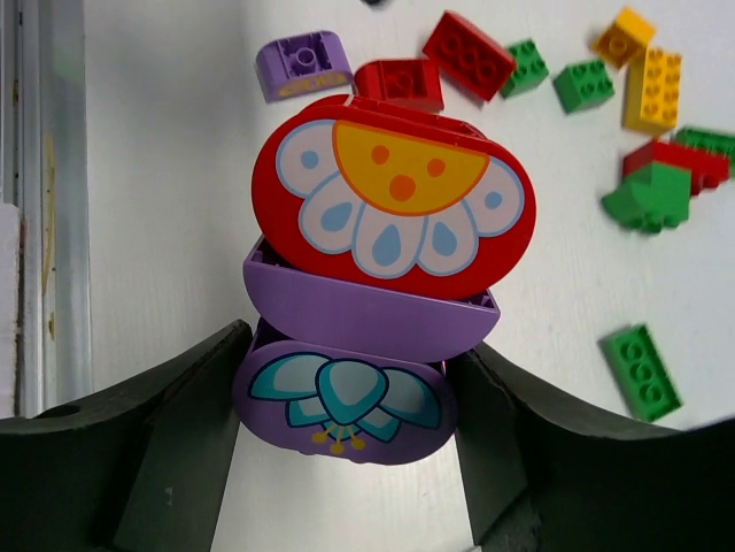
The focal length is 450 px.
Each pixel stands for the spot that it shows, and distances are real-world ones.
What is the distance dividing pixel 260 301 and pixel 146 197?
9.09 inches

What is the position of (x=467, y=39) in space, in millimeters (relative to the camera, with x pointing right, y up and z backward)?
(71, 173, -318)

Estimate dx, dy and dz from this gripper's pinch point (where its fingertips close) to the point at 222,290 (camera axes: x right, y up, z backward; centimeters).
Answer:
(-8.9, 1.2, -14.4)

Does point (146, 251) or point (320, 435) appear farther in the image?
point (146, 251)

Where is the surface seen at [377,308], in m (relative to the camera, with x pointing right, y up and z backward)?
(0.002, -0.006, -0.105)

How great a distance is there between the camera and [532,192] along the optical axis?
9.6cm

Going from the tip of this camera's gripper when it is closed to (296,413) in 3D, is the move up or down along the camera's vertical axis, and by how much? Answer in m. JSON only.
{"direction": "down", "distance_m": 0.018}

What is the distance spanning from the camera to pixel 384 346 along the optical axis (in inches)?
4.40

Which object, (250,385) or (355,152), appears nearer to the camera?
(355,152)

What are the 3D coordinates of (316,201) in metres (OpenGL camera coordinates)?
(-0.011, 0.017, -0.096)

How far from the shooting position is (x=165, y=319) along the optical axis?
28.5 centimetres

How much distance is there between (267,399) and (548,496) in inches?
2.97

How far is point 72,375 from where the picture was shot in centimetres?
27.3

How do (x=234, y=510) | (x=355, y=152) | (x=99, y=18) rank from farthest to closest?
(x=99, y=18), (x=234, y=510), (x=355, y=152)

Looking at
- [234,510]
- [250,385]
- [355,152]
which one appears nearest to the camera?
[355,152]

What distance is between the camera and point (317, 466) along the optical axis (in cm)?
28.4

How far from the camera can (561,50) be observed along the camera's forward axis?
0.363 metres

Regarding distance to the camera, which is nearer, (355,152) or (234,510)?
(355,152)

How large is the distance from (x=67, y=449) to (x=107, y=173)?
28.8 cm

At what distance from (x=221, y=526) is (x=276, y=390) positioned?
0.204 metres

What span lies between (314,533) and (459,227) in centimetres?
25.2

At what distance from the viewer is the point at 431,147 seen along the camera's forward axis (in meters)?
0.093

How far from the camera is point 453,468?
29.7 centimetres

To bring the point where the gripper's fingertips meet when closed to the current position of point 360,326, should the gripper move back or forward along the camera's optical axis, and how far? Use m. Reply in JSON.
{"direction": "back", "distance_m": 0.041}

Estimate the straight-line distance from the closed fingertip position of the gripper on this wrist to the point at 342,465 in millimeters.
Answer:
170

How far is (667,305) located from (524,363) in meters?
0.128

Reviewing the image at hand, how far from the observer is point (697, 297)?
13.61 inches
